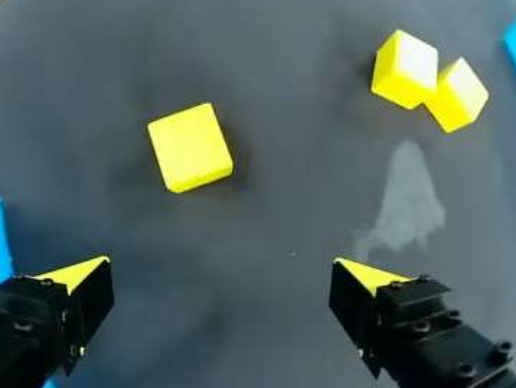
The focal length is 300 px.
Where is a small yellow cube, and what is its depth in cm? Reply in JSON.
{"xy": [188, 146], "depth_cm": 12.9}
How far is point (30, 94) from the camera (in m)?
0.168
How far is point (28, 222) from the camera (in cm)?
15.1
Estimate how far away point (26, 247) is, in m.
0.148
